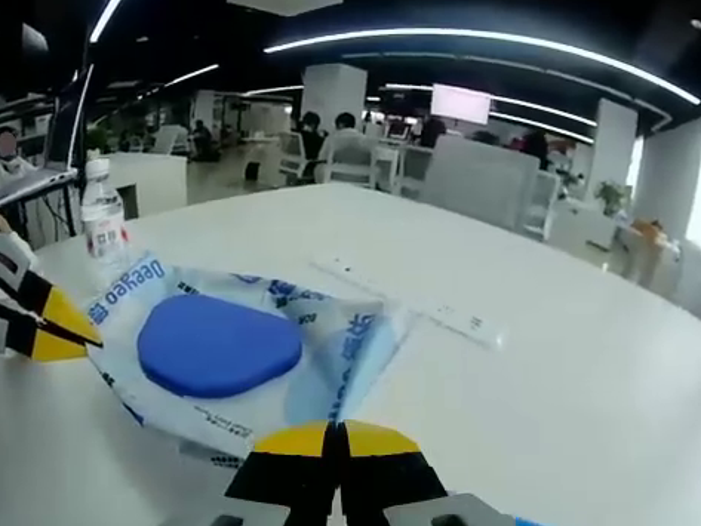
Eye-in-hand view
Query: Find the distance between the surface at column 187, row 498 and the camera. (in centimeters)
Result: 14.0
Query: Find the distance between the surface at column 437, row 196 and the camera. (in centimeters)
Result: 127.5
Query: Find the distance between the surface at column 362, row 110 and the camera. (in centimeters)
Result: 490.7
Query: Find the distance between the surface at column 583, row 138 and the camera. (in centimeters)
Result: 377.3
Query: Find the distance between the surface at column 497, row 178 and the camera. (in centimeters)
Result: 115.3
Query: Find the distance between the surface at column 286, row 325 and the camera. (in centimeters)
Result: 18.6
